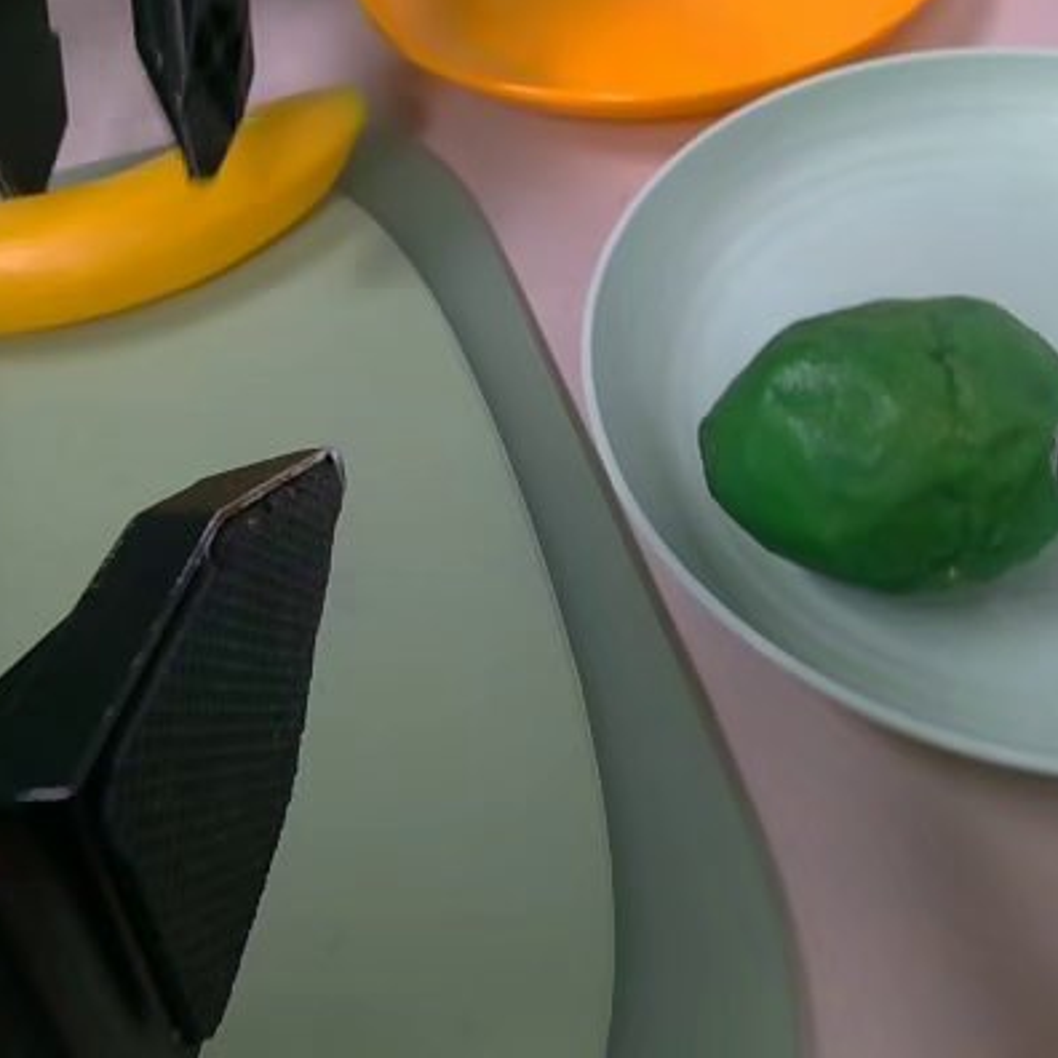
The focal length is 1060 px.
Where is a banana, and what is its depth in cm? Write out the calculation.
Location: (92, 249)
Opposite edges: (87, 182), (122, 308)
Size in the image = √((122 − 87)² + (308 − 182)²) = 131 px
Actual size ≈ 3.3 cm
Distance from the camera = focal length × actual size / size in the image = 1060 × 3.3 / 131 = 26.7 cm
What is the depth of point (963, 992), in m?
0.162
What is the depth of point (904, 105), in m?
0.278
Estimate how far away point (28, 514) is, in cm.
23.7
